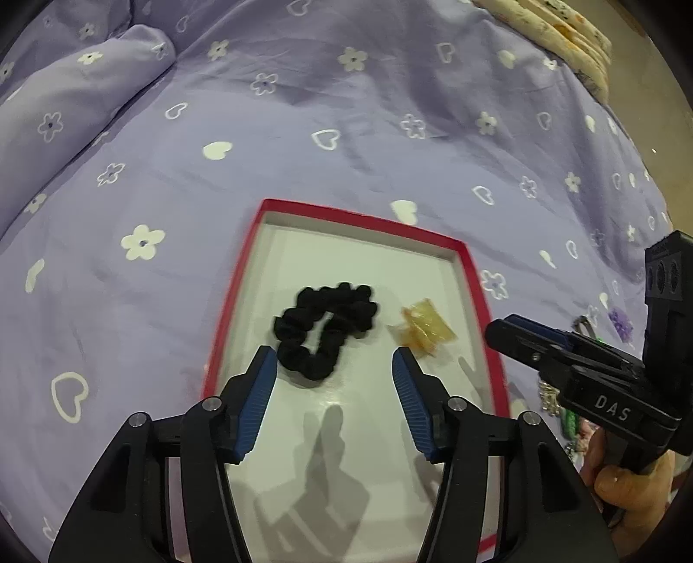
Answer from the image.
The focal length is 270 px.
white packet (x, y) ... White packet not visible
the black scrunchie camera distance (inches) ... 7.3
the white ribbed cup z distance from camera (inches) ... Not in the image
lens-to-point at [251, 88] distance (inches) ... 12.4
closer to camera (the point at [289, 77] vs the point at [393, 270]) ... point at [393, 270]
